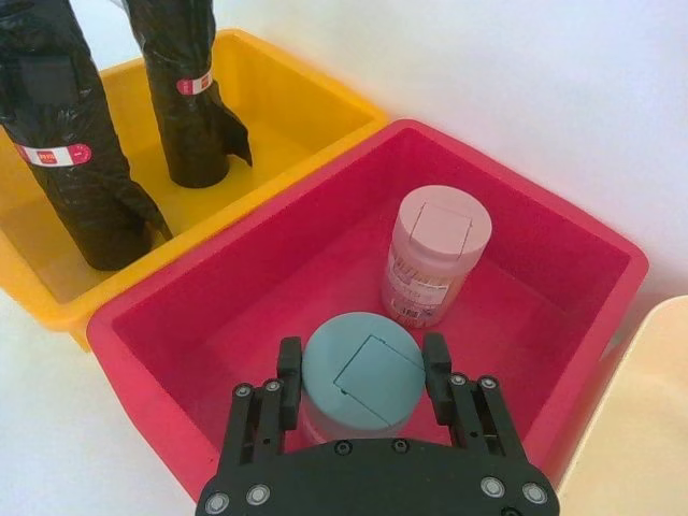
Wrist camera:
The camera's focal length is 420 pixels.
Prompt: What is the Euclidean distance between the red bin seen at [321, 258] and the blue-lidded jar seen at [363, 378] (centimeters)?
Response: The distance is about 15.0 centimeters.

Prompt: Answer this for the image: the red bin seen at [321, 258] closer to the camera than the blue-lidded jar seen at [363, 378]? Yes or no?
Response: no

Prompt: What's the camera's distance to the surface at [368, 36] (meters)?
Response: I'd say 0.298 meters.

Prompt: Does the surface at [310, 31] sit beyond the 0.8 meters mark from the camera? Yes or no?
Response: no

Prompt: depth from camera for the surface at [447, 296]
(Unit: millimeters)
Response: The depth is 239 millimeters.

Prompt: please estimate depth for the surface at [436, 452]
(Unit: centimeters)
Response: Roughly 9.9 centimeters from the viewpoint.

